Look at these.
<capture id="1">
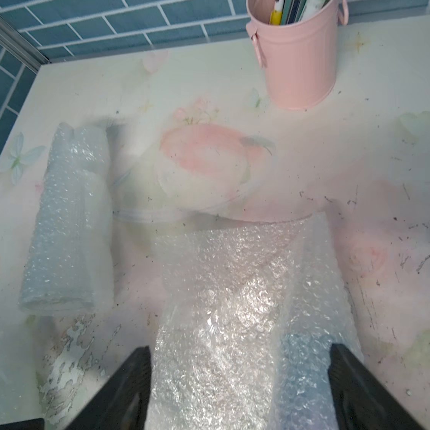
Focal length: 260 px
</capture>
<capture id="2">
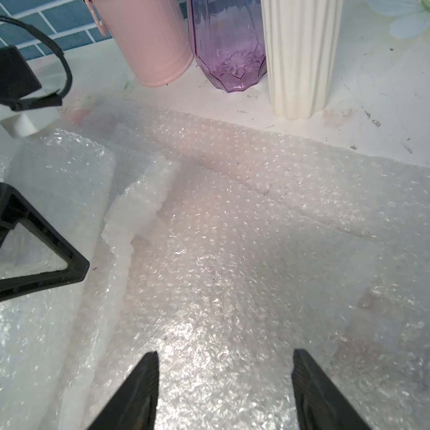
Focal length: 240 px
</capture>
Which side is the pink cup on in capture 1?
right
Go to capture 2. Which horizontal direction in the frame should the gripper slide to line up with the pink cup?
left
